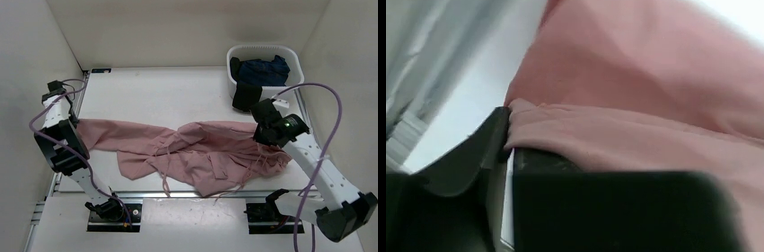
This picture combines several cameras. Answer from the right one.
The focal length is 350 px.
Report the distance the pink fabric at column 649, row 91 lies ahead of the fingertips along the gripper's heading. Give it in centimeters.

4 centimeters ahead.

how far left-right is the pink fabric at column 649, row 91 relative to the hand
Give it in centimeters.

Around 7 centimeters right.

